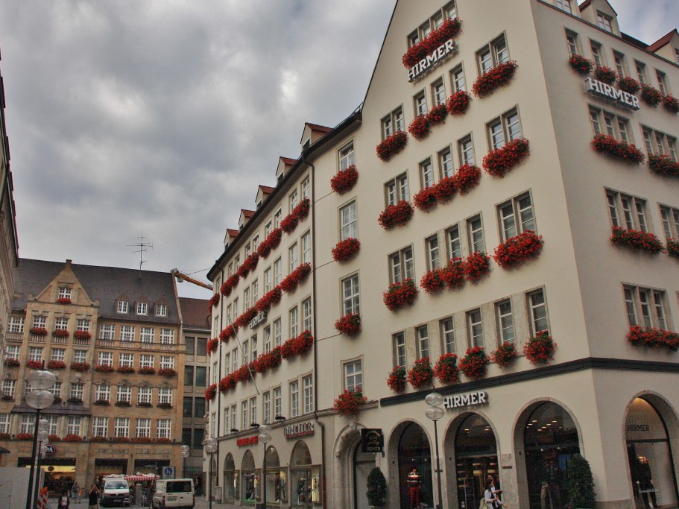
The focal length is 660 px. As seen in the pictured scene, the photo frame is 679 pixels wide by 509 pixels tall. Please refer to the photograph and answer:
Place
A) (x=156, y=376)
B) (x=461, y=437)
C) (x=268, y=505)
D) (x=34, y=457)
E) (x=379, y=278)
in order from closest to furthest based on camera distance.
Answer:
(x=34, y=457), (x=461, y=437), (x=379, y=278), (x=268, y=505), (x=156, y=376)

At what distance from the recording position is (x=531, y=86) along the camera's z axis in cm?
2457

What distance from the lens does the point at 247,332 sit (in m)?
47.5

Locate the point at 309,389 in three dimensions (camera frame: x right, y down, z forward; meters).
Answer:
(-1.62, 7.33, 35.94)

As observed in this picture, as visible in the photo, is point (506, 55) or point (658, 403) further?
point (506, 55)

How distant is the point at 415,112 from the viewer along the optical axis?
30.7m

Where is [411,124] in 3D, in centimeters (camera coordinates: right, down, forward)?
(329, -589, 3006)

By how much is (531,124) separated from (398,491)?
1605 centimetres

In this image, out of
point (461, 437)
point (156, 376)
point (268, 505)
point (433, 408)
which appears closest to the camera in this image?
point (433, 408)

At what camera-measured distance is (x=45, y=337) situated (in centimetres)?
7323

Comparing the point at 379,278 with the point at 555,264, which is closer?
the point at 555,264

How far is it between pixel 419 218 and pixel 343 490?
13502 millimetres

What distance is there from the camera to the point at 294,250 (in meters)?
40.7

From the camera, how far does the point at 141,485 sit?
59115 millimetres

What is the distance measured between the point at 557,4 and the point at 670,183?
336 inches

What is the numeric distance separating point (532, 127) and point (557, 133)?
1184mm

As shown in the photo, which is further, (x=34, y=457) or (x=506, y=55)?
(x=506, y=55)

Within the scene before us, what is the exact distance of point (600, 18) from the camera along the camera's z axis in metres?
27.8

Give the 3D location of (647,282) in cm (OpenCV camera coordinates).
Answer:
(1087, 100, 2337)

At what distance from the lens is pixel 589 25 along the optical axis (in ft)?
87.4

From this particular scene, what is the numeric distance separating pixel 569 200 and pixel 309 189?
64.3 ft

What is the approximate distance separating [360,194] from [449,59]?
8331mm

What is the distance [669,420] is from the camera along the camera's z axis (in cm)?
2215
